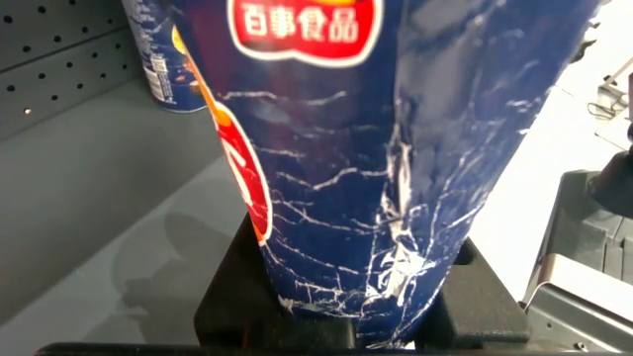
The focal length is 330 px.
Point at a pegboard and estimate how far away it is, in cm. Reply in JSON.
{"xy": [57, 80], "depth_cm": 30.0}
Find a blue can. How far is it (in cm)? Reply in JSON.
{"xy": [174, 87], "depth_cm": 31.5}
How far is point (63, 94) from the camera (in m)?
0.310
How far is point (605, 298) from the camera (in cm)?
34.8
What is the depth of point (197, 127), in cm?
33.6
